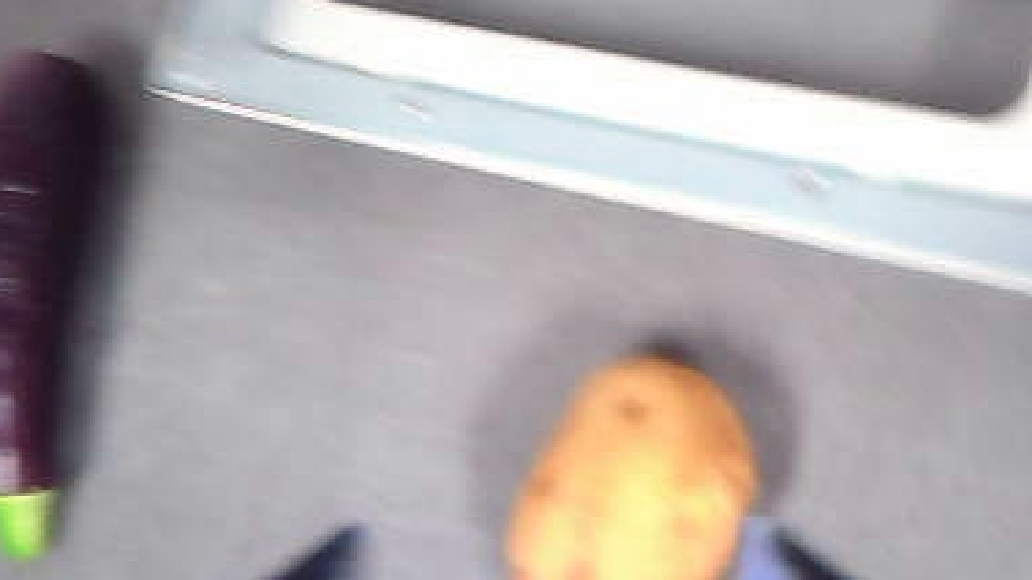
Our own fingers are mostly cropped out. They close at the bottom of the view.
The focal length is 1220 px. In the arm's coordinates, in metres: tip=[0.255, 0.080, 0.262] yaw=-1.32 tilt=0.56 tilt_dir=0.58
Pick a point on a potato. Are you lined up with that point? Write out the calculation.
Potato: at (641, 486)
Spot straight below the gripper: (730, 527)
Offset right in the picture ~ -0.023 m
Offset up in the picture ~ 0.012 m
Picture right, in the arm's axes = (cos(yaw), sin(yaw)) = (cos(-1.32), sin(-1.32)) = (0.248, -0.969)
Picture up, in the arm's axes = (-sin(yaw), cos(yaw)) = (0.969, 0.248)
Move = offset right * picture right + offset up * picture up = -0.023 * (0.248, -0.969) + 0.012 * (0.969, 0.248) = (0.006, 0.025) m
New position = tip + move = (0.255, 0.080) + (0.006, 0.025) = (0.261, 0.105) m
Distance to move = sqrt(0.006**2 + 0.025**2) = 0.026 m
Lined up (within 0.02 m)? 0.026 >= 0.02, so no
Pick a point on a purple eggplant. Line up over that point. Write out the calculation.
Purple eggplant: at (36, 159)
Spot straight below the gripper: (730, 527)
Offset right in the picture ~ -0.221 m
Offset up in the picture ~ 0.116 m
Picture right, in the arm's axes = (cos(yaw), sin(yaw)) = (cos(-1.32), sin(-1.32)) = (0.248, -0.969)
Picture up, in the arm's axes = (-sin(yaw), cos(yaw)) = (0.969, 0.248)
Move = offset right * picture right + offset up * picture up = -0.221 * (0.248, -0.969) + 0.116 * (0.969, 0.248) = (0.058, 0.243) m
New position = tip + move = (0.255, 0.080) + (0.058, 0.243) = (0.313, 0.323) m
Distance to move = sqrt(0.058**2 + 0.243**2) = 0.250 m
Lined up before the move (within 0.02 m)? 0.250 >= 0.02, so no
